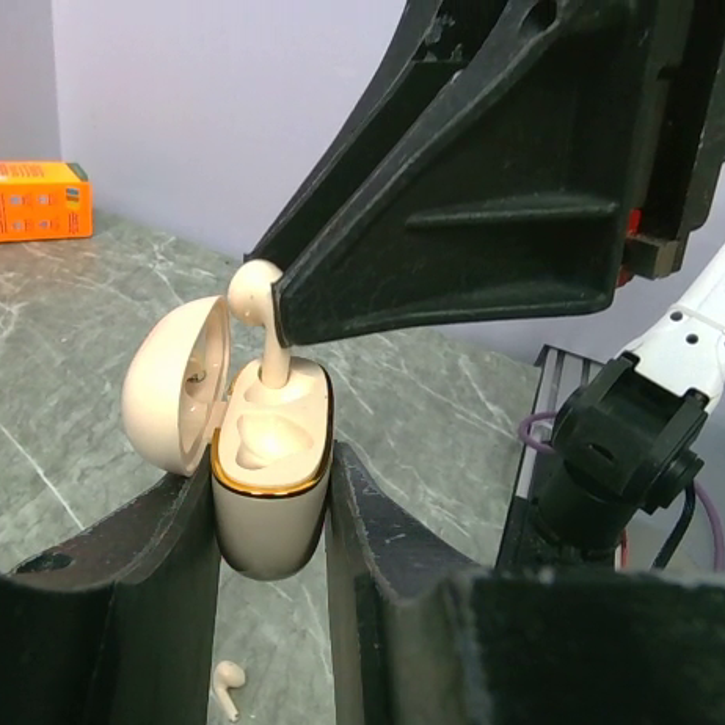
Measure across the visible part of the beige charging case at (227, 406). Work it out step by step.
Actual size ≈ 4.9 cm
Edge pixels: (159, 323), (321, 521)
Apparent size = sqrt((321 - 159)^2 + (521 - 323)^2) = 256 px
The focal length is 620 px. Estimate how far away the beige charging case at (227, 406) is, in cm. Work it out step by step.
Depth = focal length * actual size / apparent size = 620 * 4.9 / 256 = 11.9 cm
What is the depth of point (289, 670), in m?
0.36
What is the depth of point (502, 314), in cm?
14.4
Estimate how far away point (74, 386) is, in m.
0.54
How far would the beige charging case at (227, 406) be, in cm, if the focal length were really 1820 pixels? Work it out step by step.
Depth = focal length * actual size / apparent size = 1820 * 4.9 / 256 = 34.8 cm
